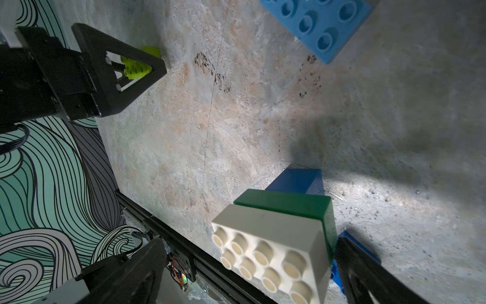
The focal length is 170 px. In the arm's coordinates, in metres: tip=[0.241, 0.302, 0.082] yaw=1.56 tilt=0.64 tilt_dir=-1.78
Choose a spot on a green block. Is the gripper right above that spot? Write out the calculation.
Green block: at (309, 206)
Spot straight below the gripper: (248, 247)
Gap right in the picture ≈ 0.022 m
Gap up in the picture ≈ 0.019 m
Picture right, in the arm's axes = (cos(yaw), sin(yaw)) = (cos(1.56), sin(1.56)) = (0.011, 1.000)
Picture up, in the arm's axes = (-sin(yaw), cos(yaw)) = (-1.000, 0.011)
Move = gap right * picture right + gap up * picture up = 0.022 * (0.011, 1.000) + 0.019 * (-1.000, 0.011) = (-0.019, 0.022) m
Goal = tip + move = (0.241, 0.302) + (-0.019, 0.022) = (0.222, 0.324) m
Distance to move = sqrt((-0.019)^2 + 0.022^2) = 0.029 m
Lined up (within 0.02 m)? 0.029 >= 0.02, so no
